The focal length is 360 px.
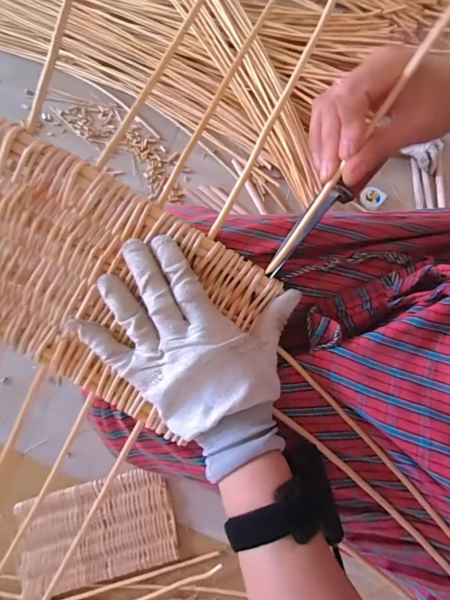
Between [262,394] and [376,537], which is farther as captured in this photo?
[376,537]

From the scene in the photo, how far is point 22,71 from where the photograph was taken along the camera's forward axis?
999mm

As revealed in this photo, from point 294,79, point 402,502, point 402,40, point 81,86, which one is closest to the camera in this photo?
point 294,79

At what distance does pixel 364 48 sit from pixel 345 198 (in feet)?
2.475

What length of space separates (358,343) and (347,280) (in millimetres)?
59

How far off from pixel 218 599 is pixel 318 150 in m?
0.822

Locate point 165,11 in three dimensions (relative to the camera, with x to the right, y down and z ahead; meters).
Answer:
(-0.146, -0.733, 0.867)

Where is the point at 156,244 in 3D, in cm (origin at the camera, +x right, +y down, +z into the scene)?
(-5.3, -4.7, 29.2)

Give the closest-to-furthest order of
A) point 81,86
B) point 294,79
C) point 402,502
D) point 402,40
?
point 294,79
point 402,502
point 402,40
point 81,86

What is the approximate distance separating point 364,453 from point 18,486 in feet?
2.502

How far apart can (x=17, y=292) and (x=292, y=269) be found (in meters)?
0.239

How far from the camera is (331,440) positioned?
13.17 inches

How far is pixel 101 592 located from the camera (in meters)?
0.755

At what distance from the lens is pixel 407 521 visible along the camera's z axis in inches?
13.10

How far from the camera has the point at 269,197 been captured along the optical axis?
2.709 feet

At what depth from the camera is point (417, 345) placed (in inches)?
11.95

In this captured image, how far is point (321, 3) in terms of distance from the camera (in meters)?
0.928

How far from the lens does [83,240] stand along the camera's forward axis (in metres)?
0.304

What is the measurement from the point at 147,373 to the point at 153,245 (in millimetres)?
103

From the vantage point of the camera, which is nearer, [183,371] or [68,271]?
[183,371]

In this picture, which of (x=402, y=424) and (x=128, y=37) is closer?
(x=402, y=424)

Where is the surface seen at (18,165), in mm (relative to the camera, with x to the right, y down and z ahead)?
(-162, -110, 291)

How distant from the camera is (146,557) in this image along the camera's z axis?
74.9 cm
